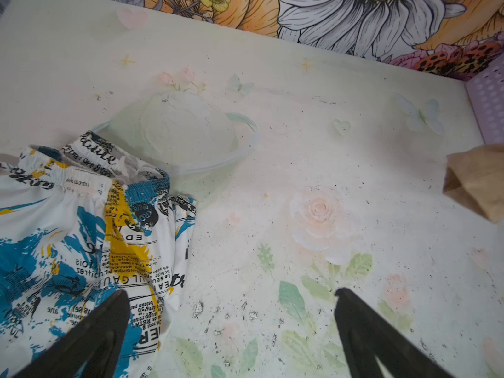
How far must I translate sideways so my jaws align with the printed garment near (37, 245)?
Left: 210 mm.
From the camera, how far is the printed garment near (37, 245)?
Approximately 229 mm.
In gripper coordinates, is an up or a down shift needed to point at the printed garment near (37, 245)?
Down.
